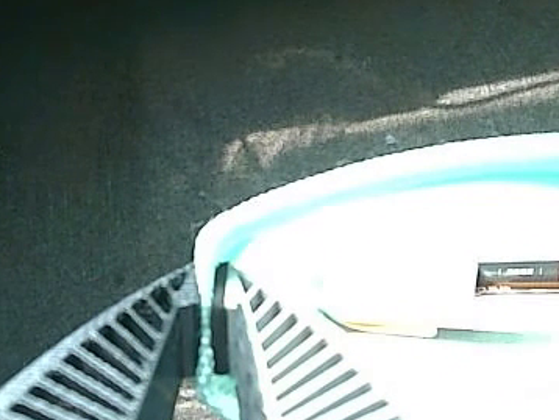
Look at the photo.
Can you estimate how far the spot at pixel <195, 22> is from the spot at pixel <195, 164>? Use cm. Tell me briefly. roughly 6.7 centimetres
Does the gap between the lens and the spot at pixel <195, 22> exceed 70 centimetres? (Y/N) N.
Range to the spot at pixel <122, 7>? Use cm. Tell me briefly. Approximately 33.0 centimetres.
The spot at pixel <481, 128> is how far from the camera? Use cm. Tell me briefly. Around 29.4 centimetres.
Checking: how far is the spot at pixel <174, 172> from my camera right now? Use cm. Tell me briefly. 31.2 centimetres from the camera.
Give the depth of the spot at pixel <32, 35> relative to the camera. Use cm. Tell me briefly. Roughly 33.5 centimetres.
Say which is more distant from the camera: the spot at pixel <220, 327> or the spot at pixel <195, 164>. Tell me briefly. The more distant is the spot at pixel <195, 164>.
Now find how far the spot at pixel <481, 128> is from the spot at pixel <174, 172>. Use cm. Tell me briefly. Close to 13.4 centimetres.
